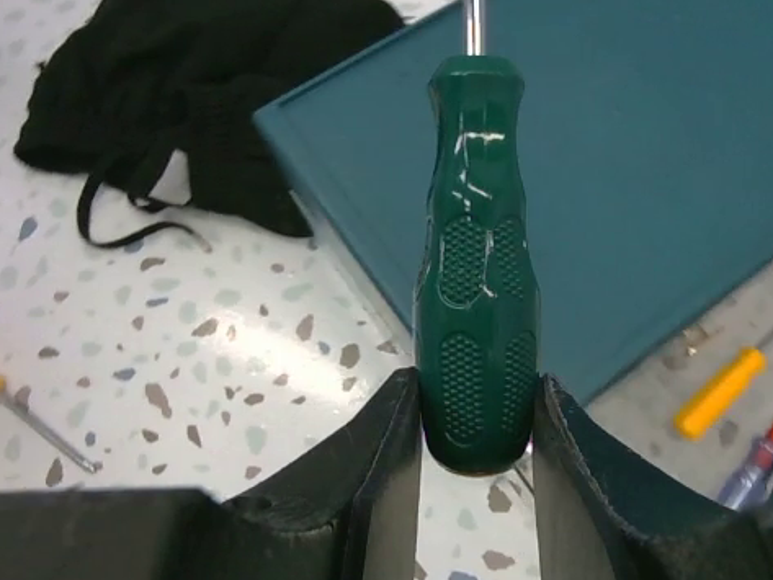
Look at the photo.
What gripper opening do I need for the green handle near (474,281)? 2.2 centimeters
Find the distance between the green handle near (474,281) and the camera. 12.5 centimeters
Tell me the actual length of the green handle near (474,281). 8.4 centimeters
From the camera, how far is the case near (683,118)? 35.7 centimeters
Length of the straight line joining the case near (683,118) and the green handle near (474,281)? 27.7 centimeters
